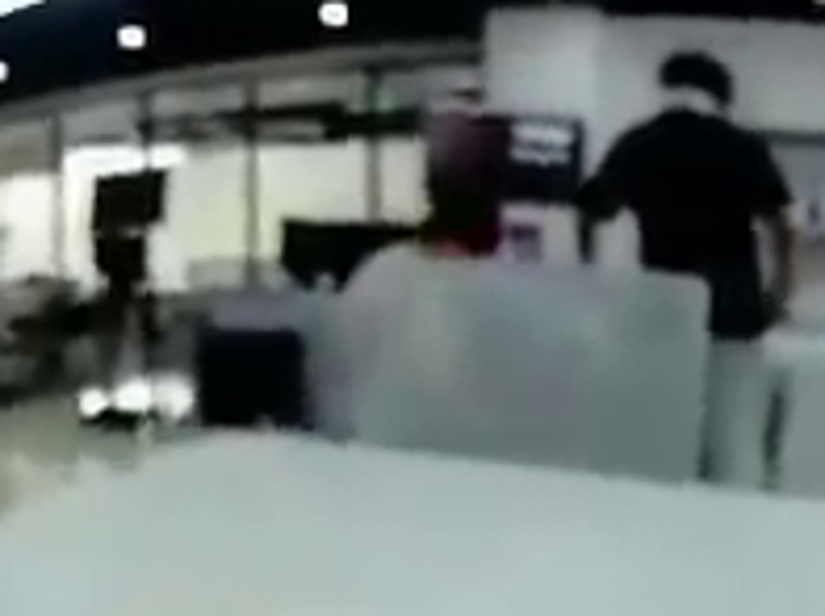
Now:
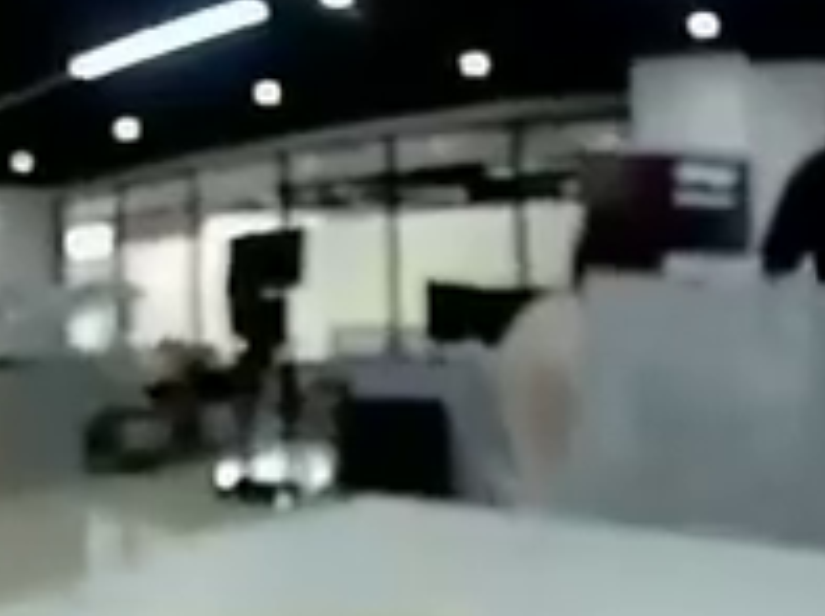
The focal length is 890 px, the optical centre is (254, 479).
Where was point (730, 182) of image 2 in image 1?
[565, 141]
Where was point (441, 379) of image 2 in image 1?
[296, 312]
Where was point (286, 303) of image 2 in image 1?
[148, 241]
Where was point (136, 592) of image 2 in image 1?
[67, 513]
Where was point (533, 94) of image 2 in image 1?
[391, 39]
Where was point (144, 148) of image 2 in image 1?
[9, 88]
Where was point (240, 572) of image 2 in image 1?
[139, 496]
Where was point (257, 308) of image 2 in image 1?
[119, 246]
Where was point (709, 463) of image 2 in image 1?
[493, 410]
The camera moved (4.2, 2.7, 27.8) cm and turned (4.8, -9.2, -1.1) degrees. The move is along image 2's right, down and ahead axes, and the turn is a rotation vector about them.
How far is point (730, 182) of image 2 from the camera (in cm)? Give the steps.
Match in image 1: (565, 141)
Lens distortion: too large to triangulate
Estimated depth ~ 247.1 cm
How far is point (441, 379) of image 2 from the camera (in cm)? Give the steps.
Match in image 1: (296, 312)
Lens distortion: small
Without the rotation = (296, 312) rotated by (-4.8, 9.2, 1.1) degrees = (443, 388)
Shift in y = 388 - 379 = 9 px, too small to triangulate
Estimated depth ~ 419.8 cm
